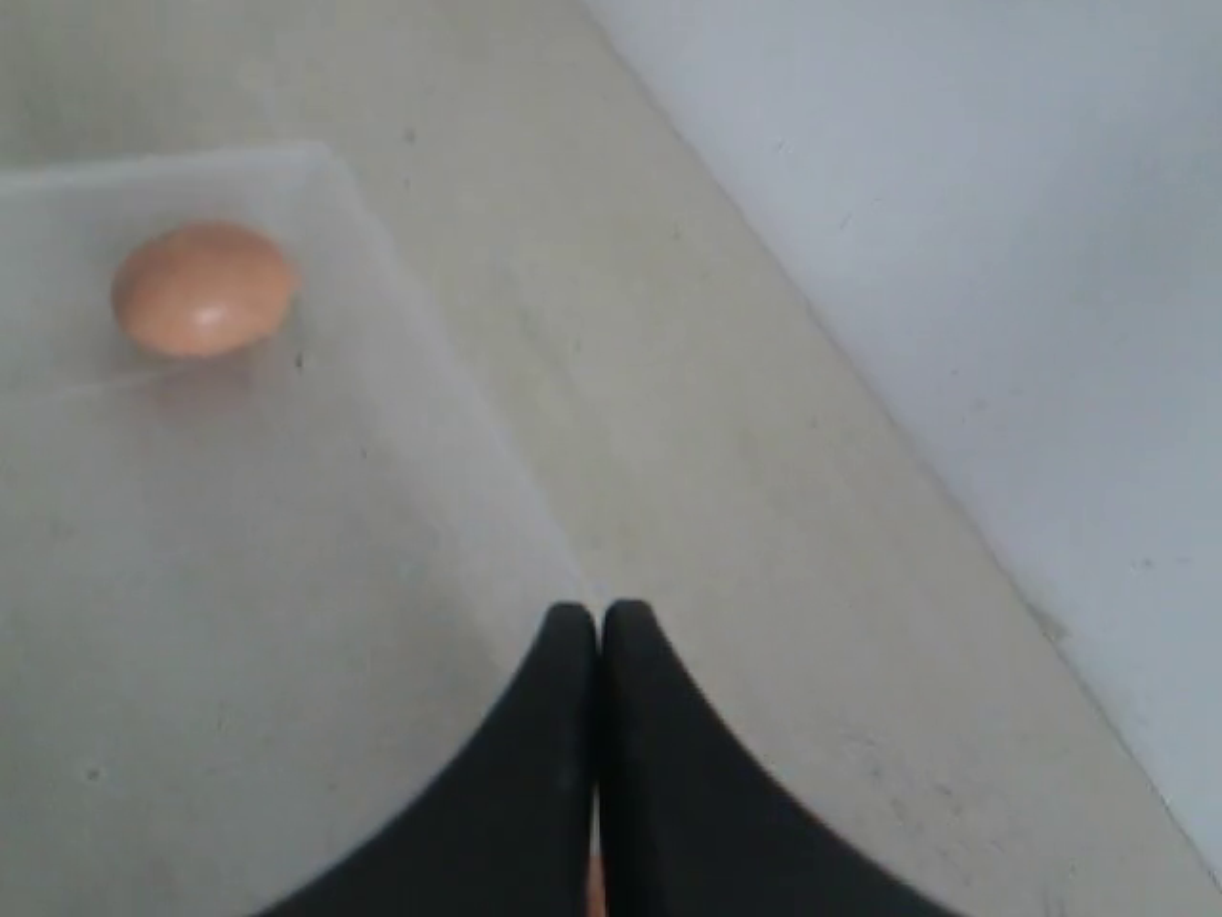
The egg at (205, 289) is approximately 5.8 centimeters in width.
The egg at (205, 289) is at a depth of 29.7 centimeters.
